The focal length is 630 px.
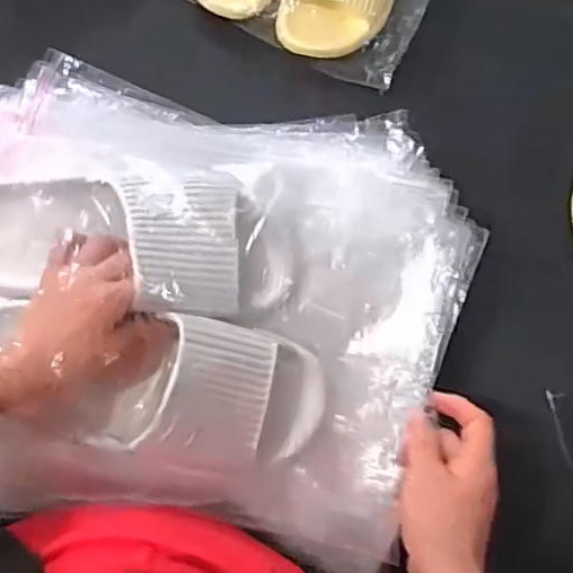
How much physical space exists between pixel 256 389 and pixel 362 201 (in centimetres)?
17.0

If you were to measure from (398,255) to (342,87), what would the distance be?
0.657 feet

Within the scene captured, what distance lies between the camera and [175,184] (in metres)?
0.46

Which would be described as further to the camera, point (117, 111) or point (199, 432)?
point (117, 111)

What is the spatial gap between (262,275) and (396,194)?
4.87 inches

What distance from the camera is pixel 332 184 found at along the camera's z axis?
0.51 meters

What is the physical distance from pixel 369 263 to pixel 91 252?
8.70 inches

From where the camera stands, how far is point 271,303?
0.51 meters

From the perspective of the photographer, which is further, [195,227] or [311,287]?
[311,287]

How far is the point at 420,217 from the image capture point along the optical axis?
51.9 cm

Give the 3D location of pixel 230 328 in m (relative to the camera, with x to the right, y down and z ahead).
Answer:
(-0.042, 0.029, 0.464)

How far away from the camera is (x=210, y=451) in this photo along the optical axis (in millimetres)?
456

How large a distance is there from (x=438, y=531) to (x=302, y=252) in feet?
0.68

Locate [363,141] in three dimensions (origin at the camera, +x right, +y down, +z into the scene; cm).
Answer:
(6.2, -12.1, 52.7)

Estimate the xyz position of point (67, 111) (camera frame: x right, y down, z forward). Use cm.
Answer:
(-18.4, -14.7, 49.6)

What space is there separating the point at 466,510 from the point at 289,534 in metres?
0.14

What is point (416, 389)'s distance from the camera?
524 millimetres

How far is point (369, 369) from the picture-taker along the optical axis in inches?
20.77

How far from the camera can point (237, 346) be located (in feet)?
1.53

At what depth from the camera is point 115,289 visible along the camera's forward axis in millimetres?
418
